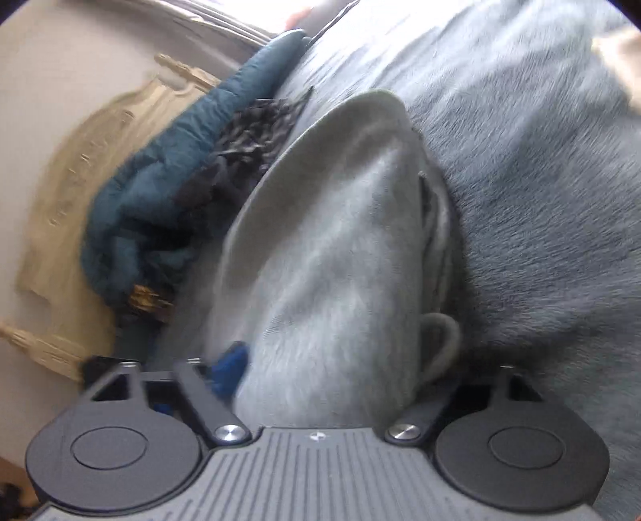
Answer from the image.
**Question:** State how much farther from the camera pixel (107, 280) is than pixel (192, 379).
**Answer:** It's 81.6 centimeters deeper.

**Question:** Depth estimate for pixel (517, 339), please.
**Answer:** Roughly 9.9 centimeters from the viewpoint.

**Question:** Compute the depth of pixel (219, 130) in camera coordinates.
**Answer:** I'd estimate 89.2 centimeters.

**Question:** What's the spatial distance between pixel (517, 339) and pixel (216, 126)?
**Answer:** Roughly 104.7 centimeters.

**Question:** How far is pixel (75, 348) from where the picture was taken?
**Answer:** Roughly 89.3 centimeters from the viewpoint.

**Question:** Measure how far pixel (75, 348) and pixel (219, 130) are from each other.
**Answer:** Around 101.7 centimeters, point to point.

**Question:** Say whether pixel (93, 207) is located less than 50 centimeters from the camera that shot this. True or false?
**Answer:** false

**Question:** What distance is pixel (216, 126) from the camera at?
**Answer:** The depth is 89.0 centimeters.

